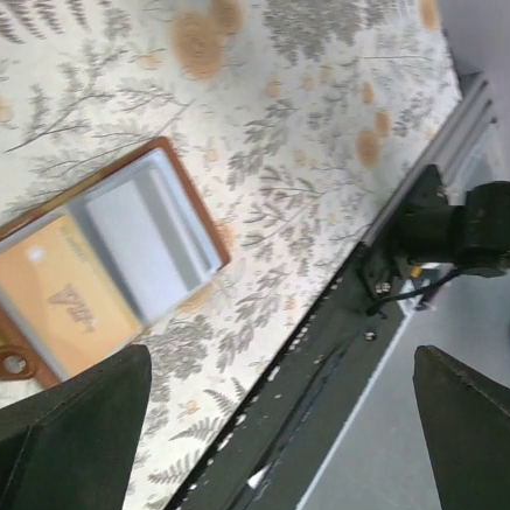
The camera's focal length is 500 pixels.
Looking across the image horizontally, which side of the card holder at 88,267 are the gripper fingers on?
Right.
Are the fingertips left or right of the tan card from this viewpoint?
Right.
So if the arm pushes the gripper 50mm forward, do the fingertips end up past the tan card or not?
No.
